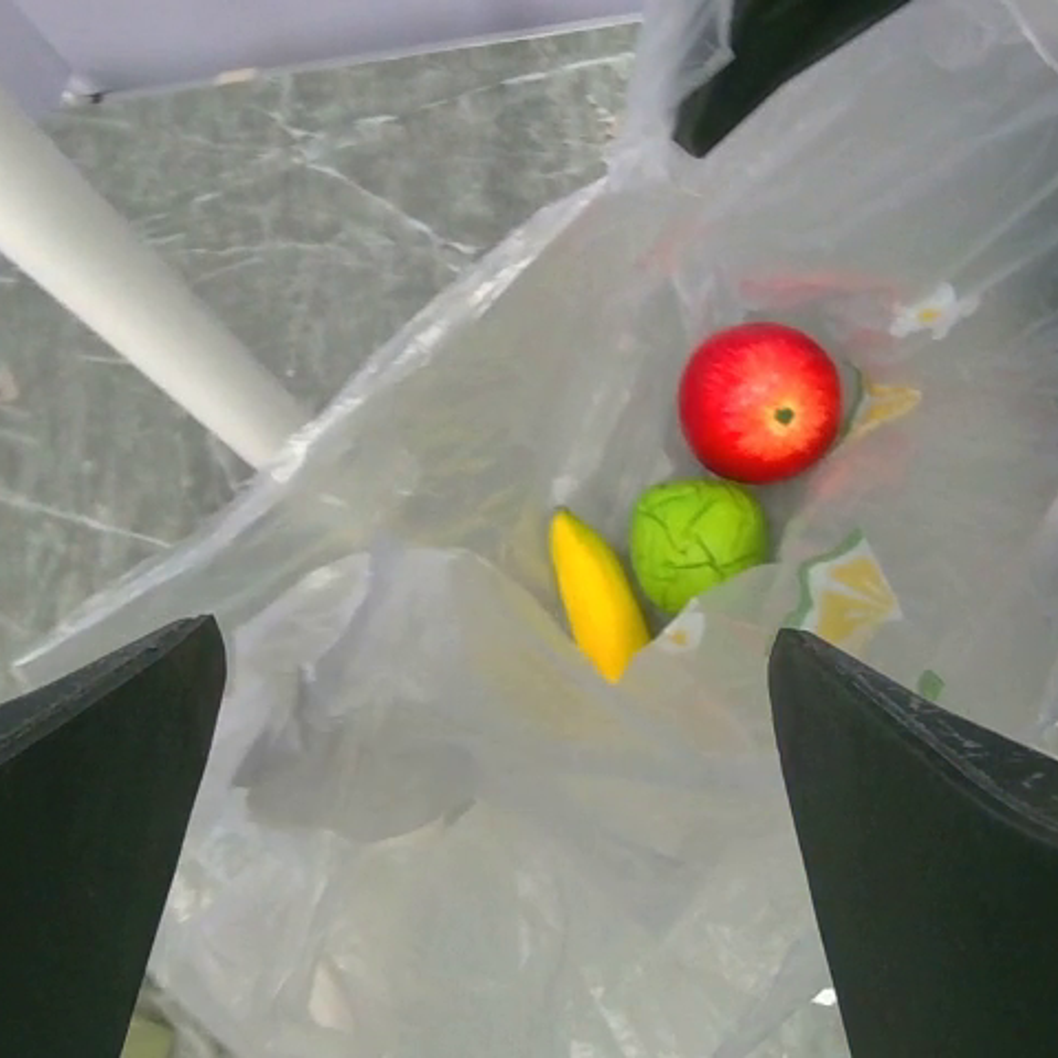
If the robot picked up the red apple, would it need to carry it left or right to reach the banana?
left
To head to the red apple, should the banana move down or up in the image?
up
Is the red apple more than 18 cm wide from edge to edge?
no
